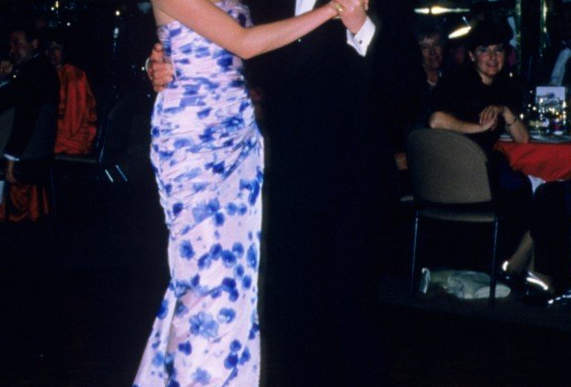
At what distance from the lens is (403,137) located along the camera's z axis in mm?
6912

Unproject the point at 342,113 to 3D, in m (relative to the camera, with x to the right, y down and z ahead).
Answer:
(0.14, -0.19, 3.64)

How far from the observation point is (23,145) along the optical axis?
816 cm

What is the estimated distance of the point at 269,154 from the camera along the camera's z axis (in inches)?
148

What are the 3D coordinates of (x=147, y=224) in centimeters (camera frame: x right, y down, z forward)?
(-81, 18, 878)

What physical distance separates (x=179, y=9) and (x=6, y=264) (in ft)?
13.7

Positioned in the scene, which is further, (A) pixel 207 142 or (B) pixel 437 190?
(B) pixel 437 190

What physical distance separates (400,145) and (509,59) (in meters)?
2.87

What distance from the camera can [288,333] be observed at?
152 inches

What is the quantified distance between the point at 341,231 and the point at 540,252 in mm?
2826

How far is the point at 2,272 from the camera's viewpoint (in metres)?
7.25

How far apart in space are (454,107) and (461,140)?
1.53 ft

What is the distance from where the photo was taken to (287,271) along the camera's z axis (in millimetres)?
3762

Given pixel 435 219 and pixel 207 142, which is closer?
pixel 207 142

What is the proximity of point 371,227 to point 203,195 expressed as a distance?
0.41m

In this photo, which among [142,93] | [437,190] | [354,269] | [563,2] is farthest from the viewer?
[142,93]

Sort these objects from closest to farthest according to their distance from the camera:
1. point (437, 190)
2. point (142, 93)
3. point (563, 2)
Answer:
point (437, 190)
point (563, 2)
point (142, 93)

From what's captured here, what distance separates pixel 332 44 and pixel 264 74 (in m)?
0.21

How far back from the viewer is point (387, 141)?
370 cm

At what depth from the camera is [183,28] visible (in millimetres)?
3610

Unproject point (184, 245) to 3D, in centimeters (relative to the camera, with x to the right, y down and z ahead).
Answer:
(-24, 13, 363)

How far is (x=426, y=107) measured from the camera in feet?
22.4
